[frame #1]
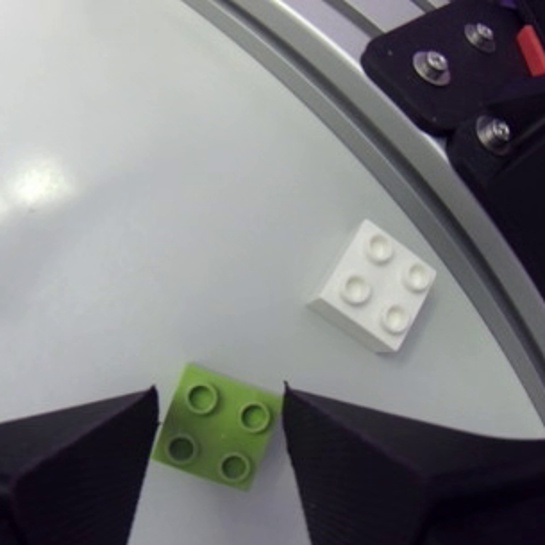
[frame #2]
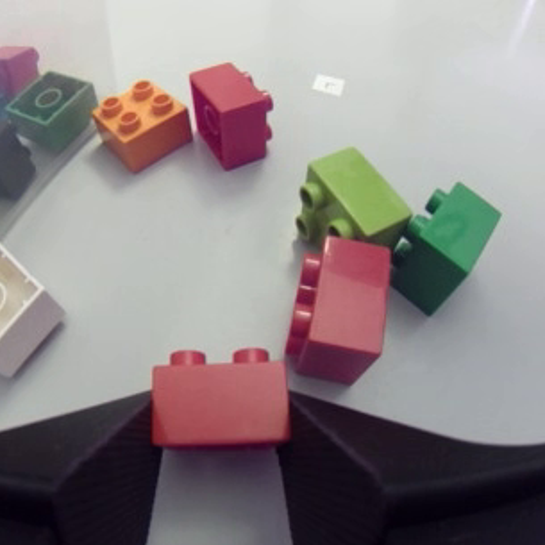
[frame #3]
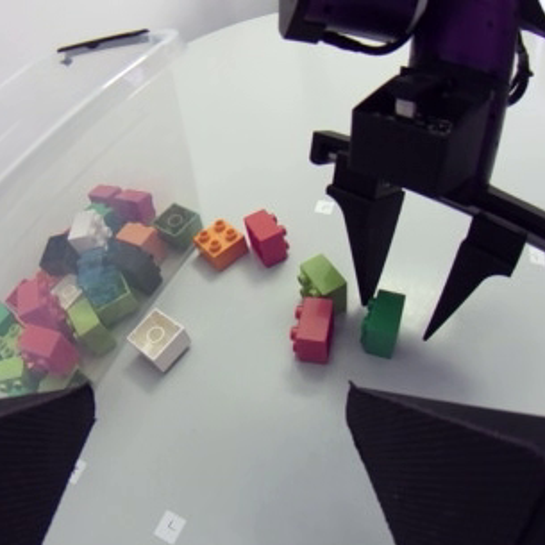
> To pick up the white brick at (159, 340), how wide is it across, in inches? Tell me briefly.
Approximately 1.5in.
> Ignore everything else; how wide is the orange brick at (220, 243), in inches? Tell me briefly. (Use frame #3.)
It measures about 1.5in.
